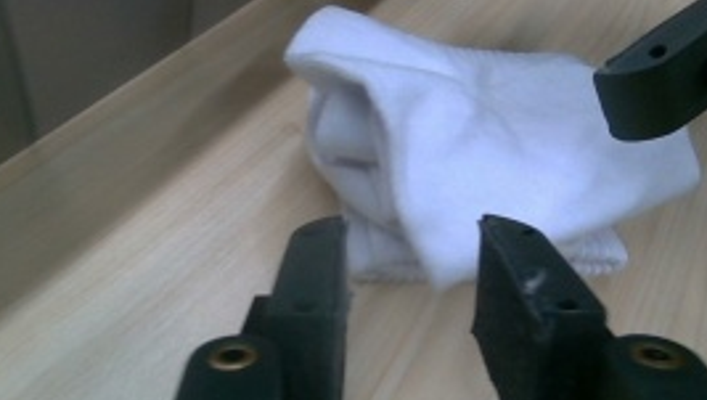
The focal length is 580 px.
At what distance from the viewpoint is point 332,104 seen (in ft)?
0.415

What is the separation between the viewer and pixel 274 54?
198mm

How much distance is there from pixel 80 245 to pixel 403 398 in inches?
3.44

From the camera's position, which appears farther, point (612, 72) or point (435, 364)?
point (435, 364)

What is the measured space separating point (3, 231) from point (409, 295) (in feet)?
0.335

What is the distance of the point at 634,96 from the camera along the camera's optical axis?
0.377 feet

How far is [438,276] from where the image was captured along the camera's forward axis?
110mm

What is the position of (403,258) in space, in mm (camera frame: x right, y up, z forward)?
(13, -15, 143)

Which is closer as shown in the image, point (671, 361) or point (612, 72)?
point (671, 361)

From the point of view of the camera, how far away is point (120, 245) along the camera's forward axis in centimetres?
14.3

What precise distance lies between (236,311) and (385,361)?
0.128 feet

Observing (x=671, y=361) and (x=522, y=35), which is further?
(x=522, y=35)

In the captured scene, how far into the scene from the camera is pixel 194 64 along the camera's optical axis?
0.607 ft

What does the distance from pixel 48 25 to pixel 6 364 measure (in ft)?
0.246

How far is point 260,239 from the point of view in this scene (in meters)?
0.154

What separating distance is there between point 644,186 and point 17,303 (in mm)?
150

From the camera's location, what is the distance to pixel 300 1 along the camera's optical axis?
0.717ft

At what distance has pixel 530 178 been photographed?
0.410 feet

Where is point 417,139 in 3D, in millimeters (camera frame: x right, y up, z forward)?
(13, 12, 117)

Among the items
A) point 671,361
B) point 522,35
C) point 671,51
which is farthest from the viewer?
point 522,35

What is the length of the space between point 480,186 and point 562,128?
0.037 m

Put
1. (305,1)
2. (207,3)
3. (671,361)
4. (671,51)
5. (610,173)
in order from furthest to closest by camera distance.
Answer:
(305,1) → (207,3) → (610,173) → (671,51) → (671,361)

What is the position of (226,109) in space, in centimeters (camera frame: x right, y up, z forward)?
(-3.9, 2.7, 17.8)
